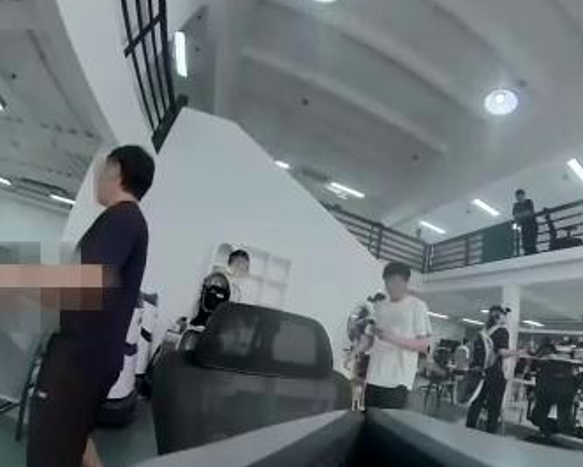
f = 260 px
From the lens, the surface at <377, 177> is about 7.93 m away.
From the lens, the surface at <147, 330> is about 2.71 m away.
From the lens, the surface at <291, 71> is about 5.84 m away.
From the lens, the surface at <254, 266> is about 3.51 m away.
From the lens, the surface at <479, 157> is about 5.69 m away.
